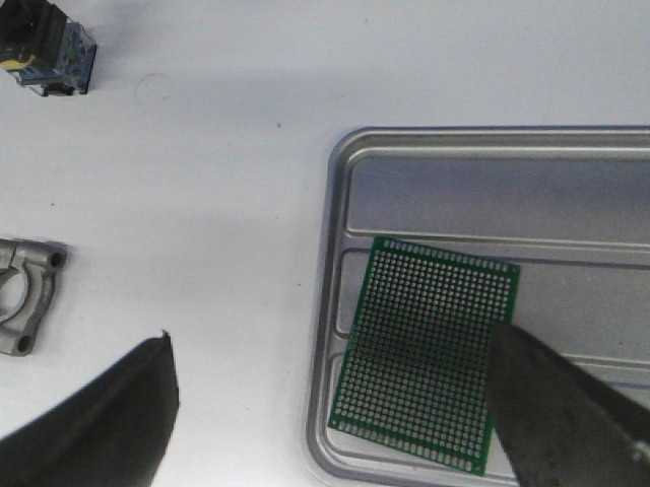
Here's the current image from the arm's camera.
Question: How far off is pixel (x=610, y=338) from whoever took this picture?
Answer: 19.0 centimeters

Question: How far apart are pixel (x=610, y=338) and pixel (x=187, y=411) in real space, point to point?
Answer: 17.3 centimeters

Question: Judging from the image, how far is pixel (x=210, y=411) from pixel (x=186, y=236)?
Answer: 8.1 centimeters

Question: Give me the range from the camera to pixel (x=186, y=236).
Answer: 24.2 centimeters

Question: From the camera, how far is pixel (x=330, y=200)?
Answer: 22.5 centimeters

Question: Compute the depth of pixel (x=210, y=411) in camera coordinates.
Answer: 21.6 centimeters

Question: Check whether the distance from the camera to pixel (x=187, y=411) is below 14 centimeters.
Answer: no

